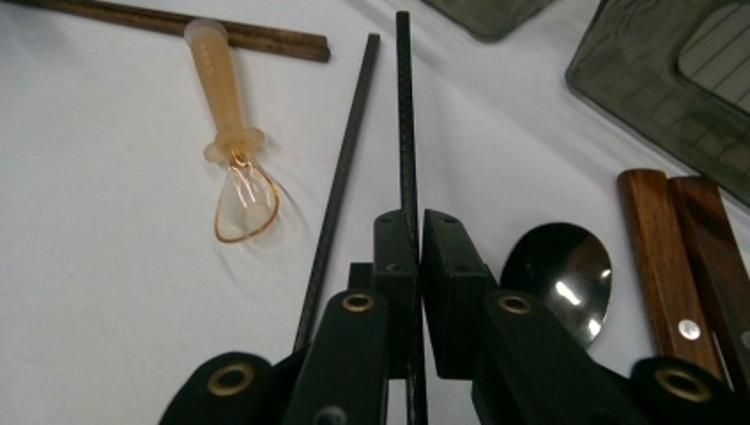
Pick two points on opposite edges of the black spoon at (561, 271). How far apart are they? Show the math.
Actual span ≈ 3.4 cm
Endpoints: (520, 241), (608, 304)
Span in pixels = sqrt((608 - 520)^2 + (304 - 241)^2) = 108 px
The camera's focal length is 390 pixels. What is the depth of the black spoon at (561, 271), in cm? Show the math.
Depth = focal length * actual span / span in pixels = 390 * 3.4 / 108 = 12.3 cm
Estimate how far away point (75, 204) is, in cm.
16.9
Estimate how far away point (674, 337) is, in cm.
12.0
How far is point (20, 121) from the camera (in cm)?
19.5
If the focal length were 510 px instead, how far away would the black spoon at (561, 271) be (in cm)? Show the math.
Depth = focal length * actual span / span in pixels = 510 * 3.4 / 108 = 16.1 cm
